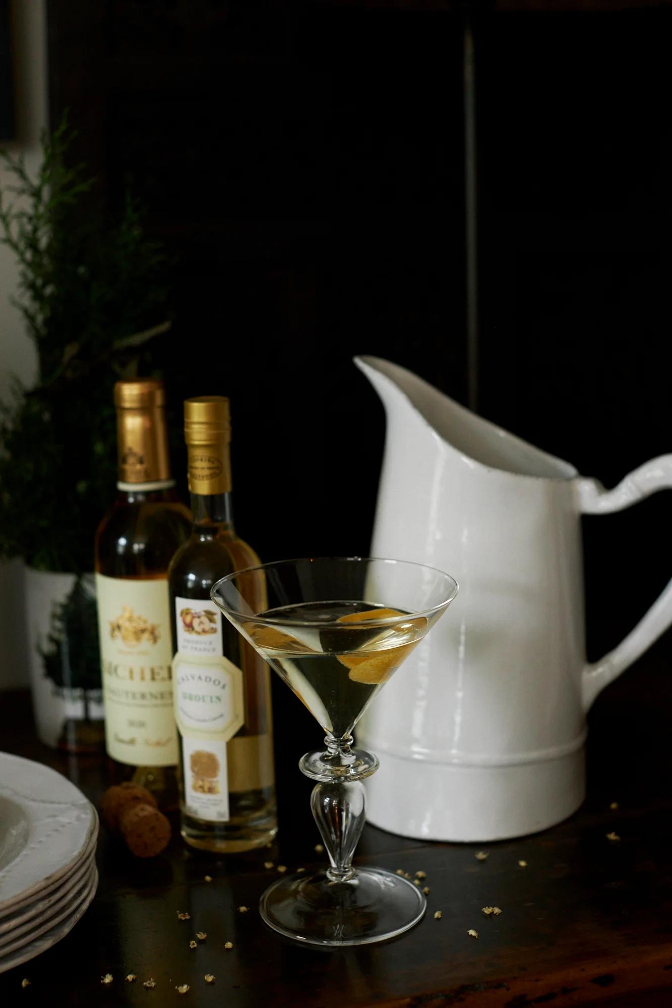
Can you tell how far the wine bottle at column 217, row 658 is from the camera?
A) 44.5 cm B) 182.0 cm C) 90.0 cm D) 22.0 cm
C
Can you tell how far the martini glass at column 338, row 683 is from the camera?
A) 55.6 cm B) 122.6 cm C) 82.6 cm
C
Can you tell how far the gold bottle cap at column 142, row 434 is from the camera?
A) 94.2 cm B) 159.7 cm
A
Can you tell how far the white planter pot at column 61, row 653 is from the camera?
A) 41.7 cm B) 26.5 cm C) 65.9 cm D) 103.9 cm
D
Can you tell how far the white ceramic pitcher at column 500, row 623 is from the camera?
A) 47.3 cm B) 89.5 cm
B
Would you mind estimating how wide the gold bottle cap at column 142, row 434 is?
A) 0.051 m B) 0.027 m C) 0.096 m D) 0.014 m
B
